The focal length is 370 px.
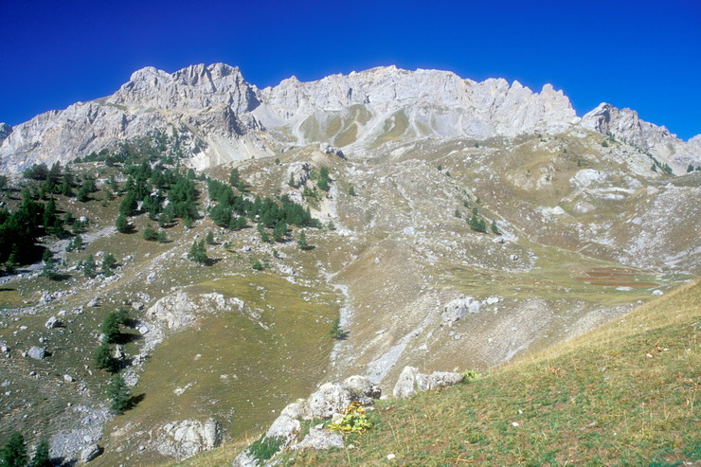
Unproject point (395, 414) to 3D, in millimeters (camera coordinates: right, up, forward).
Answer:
(2111, -8490, 17297)

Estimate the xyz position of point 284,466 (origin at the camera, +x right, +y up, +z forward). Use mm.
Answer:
(-2545, -9008, 14250)

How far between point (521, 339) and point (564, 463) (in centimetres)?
3365

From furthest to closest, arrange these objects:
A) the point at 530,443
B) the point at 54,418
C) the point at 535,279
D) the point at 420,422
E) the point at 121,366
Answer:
the point at 535,279 → the point at 121,366 → the point at 54,418 → the point at 420,422 → the point at 530,443

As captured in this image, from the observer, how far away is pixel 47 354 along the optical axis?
158ft

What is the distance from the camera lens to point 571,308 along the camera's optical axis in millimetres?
44938

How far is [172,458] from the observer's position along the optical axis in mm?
35719

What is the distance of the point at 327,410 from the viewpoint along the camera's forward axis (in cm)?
1791

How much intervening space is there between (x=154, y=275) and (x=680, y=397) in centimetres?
7764

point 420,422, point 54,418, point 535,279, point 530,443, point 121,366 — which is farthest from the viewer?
point 535,279

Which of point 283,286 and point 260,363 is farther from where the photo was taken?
point 283,286

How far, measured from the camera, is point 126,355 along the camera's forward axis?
52.7 m

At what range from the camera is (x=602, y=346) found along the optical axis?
20734mm

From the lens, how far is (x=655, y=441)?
10266 mm

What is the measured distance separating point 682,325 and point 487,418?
13557mm

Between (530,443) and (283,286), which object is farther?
(283,286)

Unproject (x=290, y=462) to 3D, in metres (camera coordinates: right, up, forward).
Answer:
(-2.37, -9.03, 14.52)

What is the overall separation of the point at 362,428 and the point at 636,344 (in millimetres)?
14852

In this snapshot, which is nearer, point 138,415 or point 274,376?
point 138,415

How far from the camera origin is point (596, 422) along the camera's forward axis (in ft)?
40.6

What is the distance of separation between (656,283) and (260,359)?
6652 centimetres

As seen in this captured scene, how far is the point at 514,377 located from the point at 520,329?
1017 inches

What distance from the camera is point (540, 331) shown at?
4153 cm
